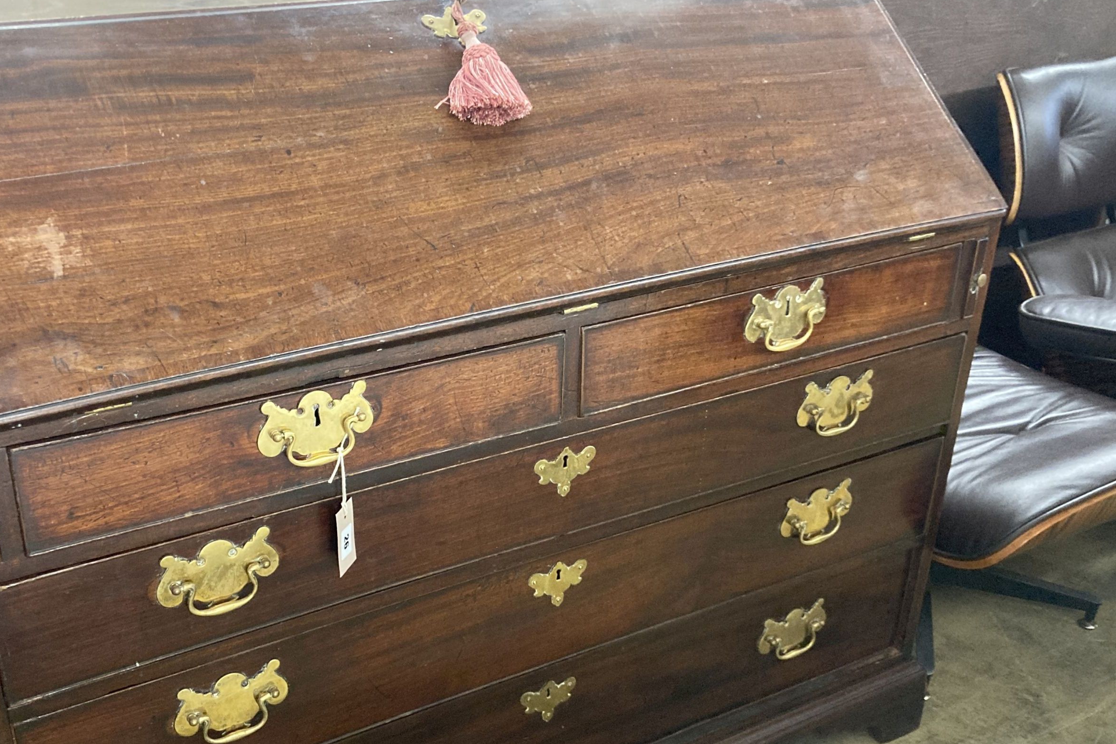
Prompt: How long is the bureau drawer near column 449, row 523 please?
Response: 3.3 feet

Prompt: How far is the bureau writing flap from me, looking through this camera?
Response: 4.9 feet

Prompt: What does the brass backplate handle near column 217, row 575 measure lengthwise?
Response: 0.4 feet

